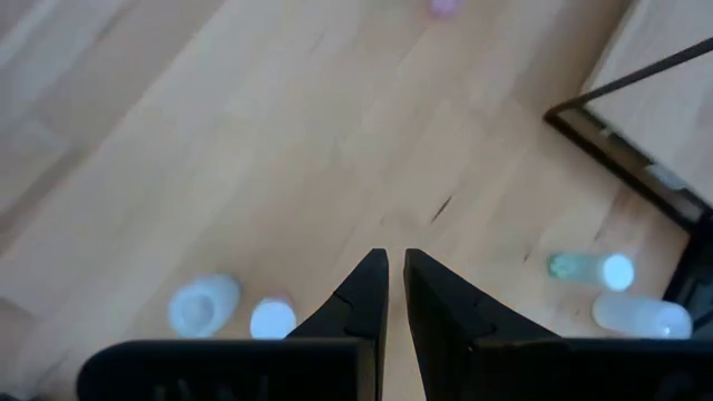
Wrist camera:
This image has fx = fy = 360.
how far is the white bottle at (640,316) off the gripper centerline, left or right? 8.3 inches to the right, roughly.
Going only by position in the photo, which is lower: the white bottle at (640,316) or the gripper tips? In the photo, the white bottle at (640,316) appears lower than the gripper tips.
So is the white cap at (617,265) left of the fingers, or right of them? Right, that's it.
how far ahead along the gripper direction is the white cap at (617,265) About 5.3 inches along the axis.
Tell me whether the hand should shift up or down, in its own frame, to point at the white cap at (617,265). Move the gripper down.
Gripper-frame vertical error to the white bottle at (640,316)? The gripper should go 4.9 inches down.
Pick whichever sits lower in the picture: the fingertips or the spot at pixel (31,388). The spot at pixel (31,388) is lower in the picture.
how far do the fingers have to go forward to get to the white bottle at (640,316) Something like 5.5 inches.
